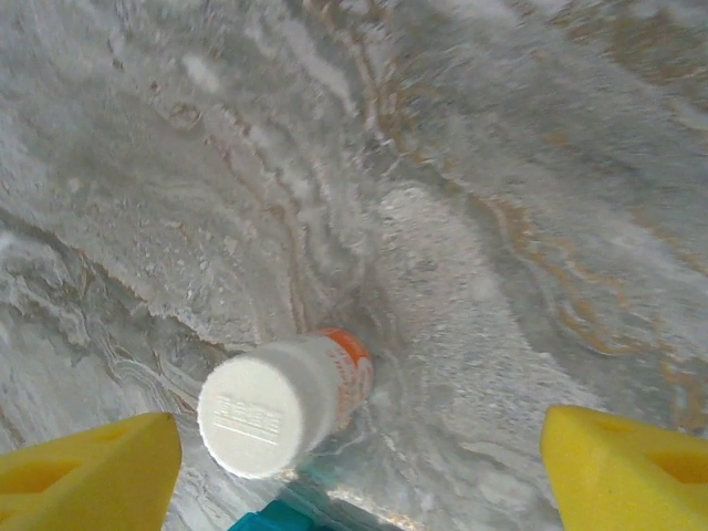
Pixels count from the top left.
| the lid at 249,409 left/right from fingers | Left 36 mm. |
| the lid at 249,409 along-axis offset from the jaw tips | 40 mm. |
| remaining fingertip advance to the white bottle at 277,398 | 39 mm. |
